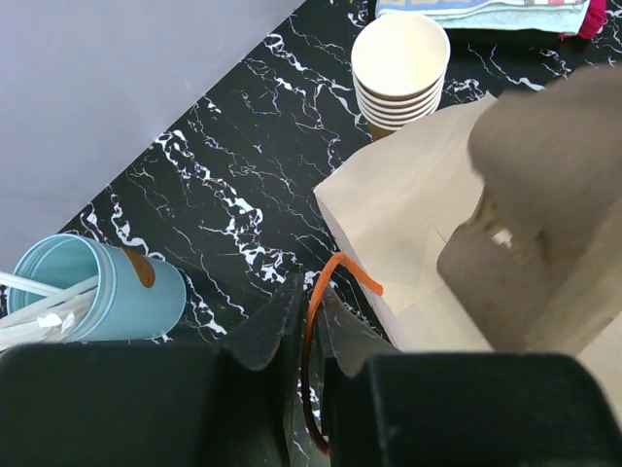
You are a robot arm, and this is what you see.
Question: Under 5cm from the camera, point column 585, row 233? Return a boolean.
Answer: False

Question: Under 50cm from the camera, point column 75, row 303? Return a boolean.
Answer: True

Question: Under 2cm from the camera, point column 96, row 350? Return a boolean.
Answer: False

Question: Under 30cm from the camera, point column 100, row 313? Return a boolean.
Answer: False

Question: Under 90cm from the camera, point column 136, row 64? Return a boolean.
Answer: True

